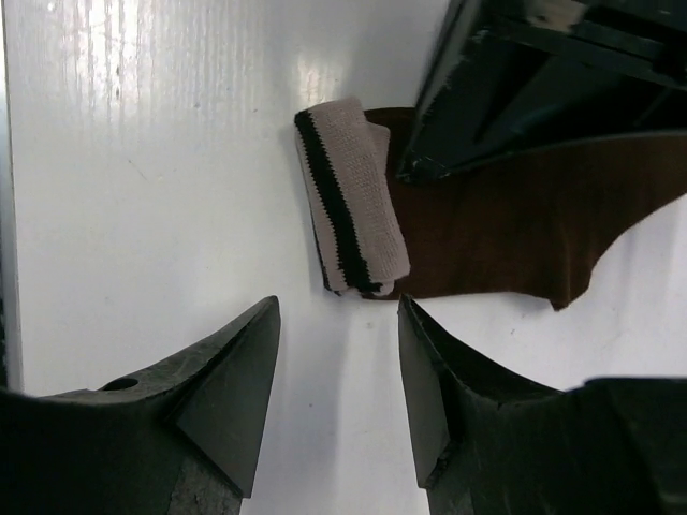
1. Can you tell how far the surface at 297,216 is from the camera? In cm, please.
17.7
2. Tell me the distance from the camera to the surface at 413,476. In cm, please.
21.4
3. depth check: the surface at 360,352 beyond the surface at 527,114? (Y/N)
Y.
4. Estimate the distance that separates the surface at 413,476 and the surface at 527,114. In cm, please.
17.8
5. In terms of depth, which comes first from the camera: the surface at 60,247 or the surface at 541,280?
surface at 60,247
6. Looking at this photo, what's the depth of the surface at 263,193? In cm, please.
17.1
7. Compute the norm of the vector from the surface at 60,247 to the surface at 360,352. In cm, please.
12.7
